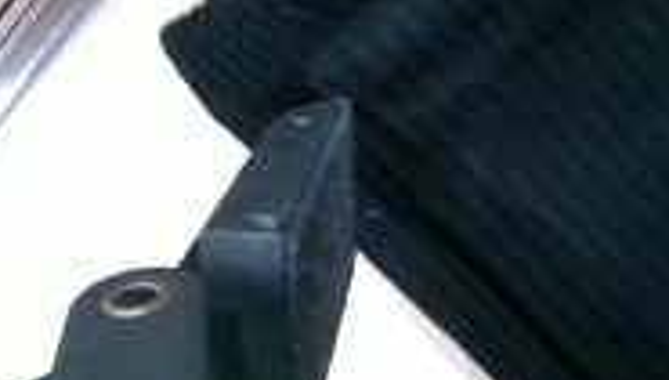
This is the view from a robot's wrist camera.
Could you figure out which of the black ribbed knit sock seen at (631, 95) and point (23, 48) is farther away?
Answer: point (23, 48)
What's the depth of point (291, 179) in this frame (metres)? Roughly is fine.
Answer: 0.07 m
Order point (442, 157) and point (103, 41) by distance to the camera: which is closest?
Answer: point (442, 157)
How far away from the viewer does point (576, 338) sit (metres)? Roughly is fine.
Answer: 0.12 m
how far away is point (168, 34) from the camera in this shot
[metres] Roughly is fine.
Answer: 0.13 m
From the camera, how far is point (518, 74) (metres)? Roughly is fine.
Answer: 0.12 m
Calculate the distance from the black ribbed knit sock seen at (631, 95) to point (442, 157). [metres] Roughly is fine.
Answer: 0.03 m
